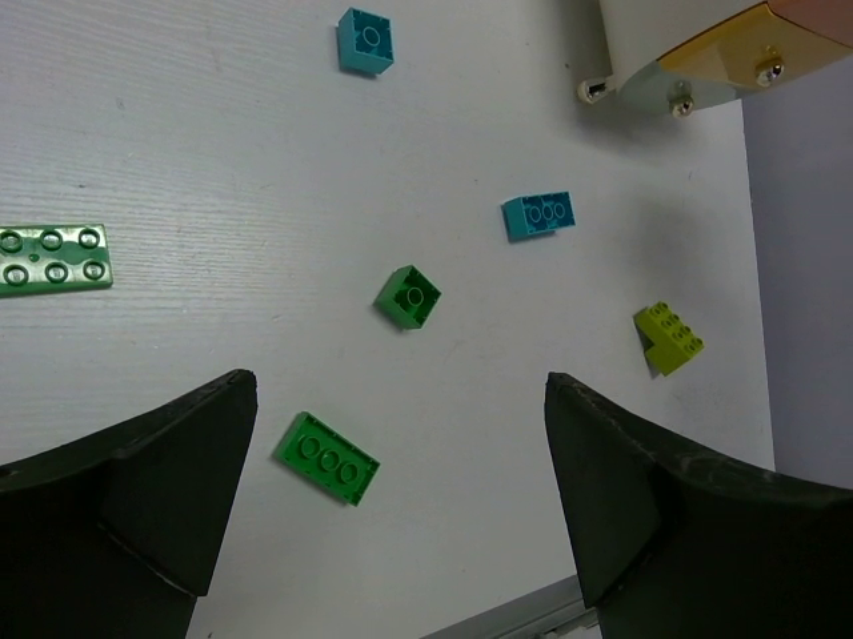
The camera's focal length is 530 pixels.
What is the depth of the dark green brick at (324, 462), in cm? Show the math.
Actual size ~ 3.3 cm
Edges: (312, 482), (342, 436)
Apparent size = sqrt((342 - 312)**2 + (482 - 436)**2) = 55 px
Depth = focal length * actual size / apparent size = 530 * 3.3 / 55 = 31.8 cm
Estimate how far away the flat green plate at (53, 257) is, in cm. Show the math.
Actual size ~ 3.3 cm
Edges: (55, 226), (56, 292)
Apparent size = sqrt((56 - 55)**2 + (292 - 226)**2) = 66 px
Depth = focal length * actual size / apparent size = 530 * 3.3 / 66 = 26.5 cm
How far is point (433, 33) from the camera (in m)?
0.417
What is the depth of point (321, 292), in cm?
34.5
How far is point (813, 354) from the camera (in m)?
0.709
